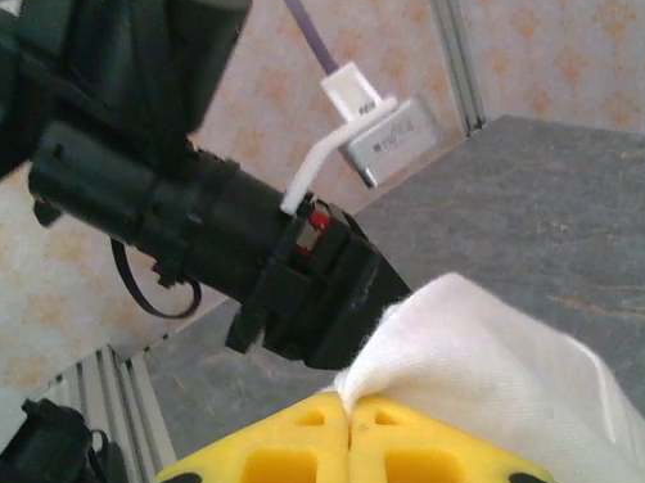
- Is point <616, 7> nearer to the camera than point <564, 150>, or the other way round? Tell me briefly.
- Between point <564, 150> and point <616, 7>, the one closer to the camera is point <616, 7>.
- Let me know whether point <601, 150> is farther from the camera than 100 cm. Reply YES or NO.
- NO
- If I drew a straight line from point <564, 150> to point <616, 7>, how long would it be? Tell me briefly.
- The straight-line distance between point <564, 150> and point <616, 7> is 19.3 cm.
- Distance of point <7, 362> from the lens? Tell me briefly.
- Point <7, 362> has a depth from the camera of 70.6 cm.
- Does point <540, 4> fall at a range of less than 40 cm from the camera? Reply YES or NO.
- NO
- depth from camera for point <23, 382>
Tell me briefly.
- The distance from the camera to point <23, 382> is 72.4 cm.
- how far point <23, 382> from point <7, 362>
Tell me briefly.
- The distance separating point <23, 382> and point <7, 362> is roughly 3.8 cm.
